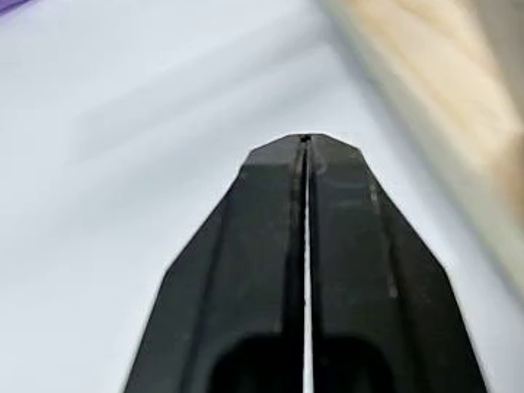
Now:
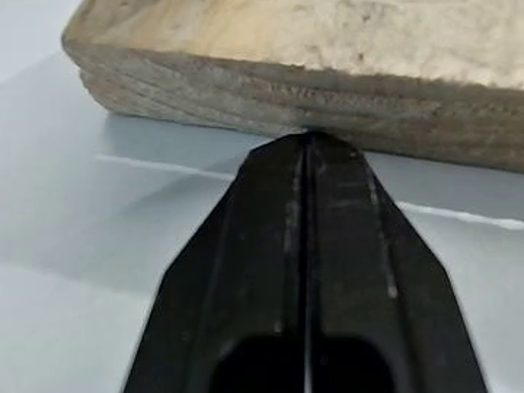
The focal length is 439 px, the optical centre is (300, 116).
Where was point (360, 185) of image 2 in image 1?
on the gripper
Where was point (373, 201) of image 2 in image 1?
on the gripper
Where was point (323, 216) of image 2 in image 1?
on the gripper
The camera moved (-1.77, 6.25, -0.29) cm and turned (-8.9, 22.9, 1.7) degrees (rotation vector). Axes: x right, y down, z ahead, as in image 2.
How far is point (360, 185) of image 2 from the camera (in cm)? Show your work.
Same point in image 1: it moves with the camera, so can't triangulate
Depth by eye ≈ 7.0 cm
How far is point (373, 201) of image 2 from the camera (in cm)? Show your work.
Same point in image 1: it moves with the camera, so can't triangulate
Depth by eye ≈ 6.7 cm
